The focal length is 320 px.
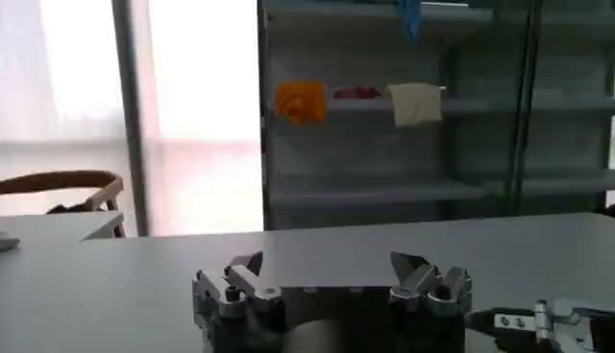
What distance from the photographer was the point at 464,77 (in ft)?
4.819

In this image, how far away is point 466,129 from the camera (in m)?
1.473

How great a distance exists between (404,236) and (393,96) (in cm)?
72.6

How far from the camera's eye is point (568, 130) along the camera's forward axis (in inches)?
55.63

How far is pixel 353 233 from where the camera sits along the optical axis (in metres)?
0.659

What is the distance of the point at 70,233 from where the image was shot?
2.205ft

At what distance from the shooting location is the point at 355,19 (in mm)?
1231

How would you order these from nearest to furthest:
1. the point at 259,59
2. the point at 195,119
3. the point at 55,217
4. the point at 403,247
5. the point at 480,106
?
the point at 403,247 < the point at 55,217 < the point at 480,106 < the point at 259,59 < the point at 195,119

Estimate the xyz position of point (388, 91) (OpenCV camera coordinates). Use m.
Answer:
(0.312, -0.346, 1.232)

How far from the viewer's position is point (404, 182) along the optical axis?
1.443 metres

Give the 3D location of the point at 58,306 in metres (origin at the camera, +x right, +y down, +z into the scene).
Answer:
(-0.325, 0.164, 0.409)

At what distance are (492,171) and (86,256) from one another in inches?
55.27

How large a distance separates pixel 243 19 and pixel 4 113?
133.8cm

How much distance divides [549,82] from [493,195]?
1.607 feet

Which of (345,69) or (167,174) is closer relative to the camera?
(345,69)

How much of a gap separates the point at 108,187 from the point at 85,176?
35.5cm

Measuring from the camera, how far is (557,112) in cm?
136.5

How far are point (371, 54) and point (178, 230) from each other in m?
1.425

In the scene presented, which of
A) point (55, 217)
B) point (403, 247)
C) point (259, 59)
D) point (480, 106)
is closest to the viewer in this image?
point (403, 247)

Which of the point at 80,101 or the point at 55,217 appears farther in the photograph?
the point at 80,101

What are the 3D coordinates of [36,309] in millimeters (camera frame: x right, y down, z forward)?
(-348, 166, 404)

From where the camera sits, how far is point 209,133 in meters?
1.730

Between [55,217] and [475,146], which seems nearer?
[55,217]
